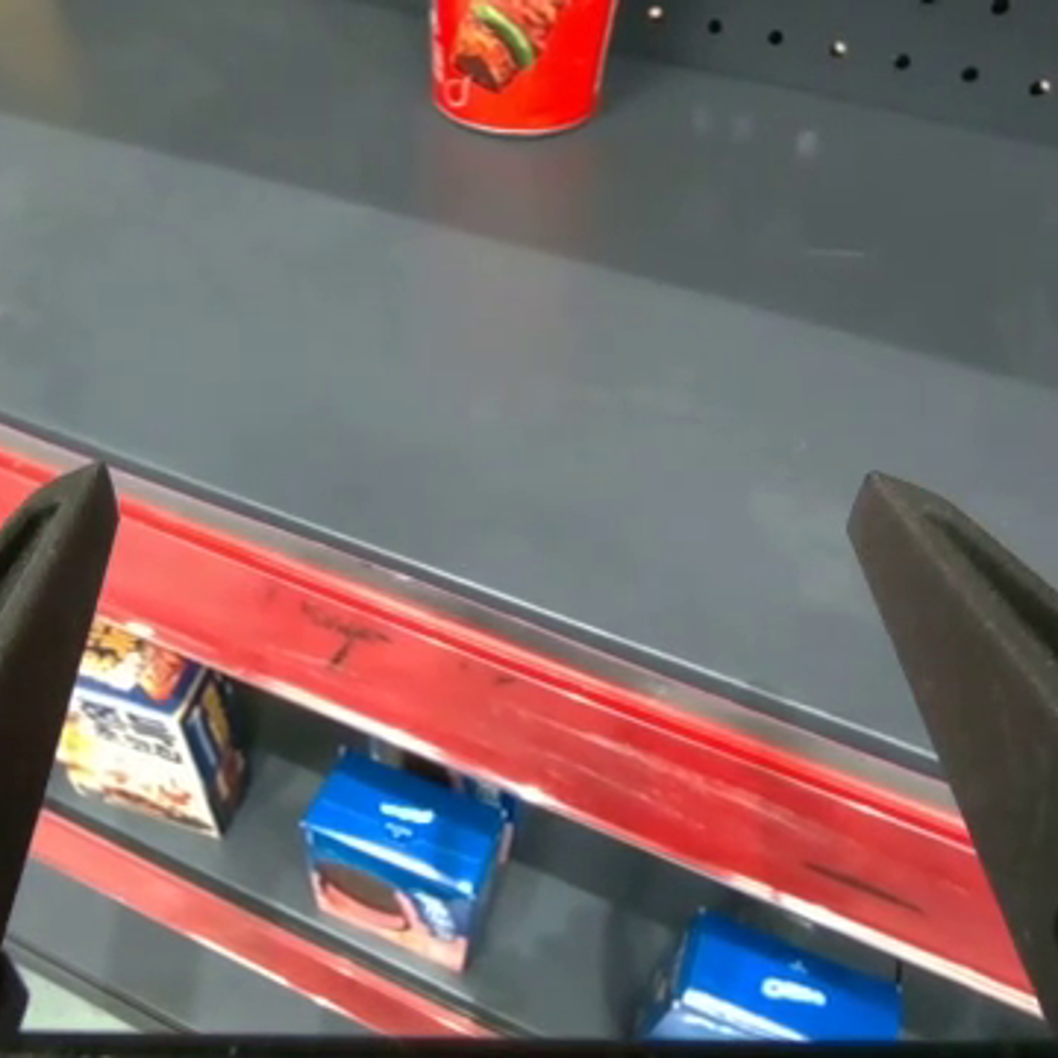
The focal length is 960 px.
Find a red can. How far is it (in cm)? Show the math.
Pixel: (521, 48)
Opposite edges: (433, 67), (601, 67)
Span in pixels = 601 - 433 = 168 px
Physical span ≈ 6.6 cm
Distance from the camera = focal length * physical span / span in pixels = 960 * 6.6 / 168 = 37.7 cm
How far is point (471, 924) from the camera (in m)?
0.484
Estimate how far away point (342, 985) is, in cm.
54.1
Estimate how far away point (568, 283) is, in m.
0.326
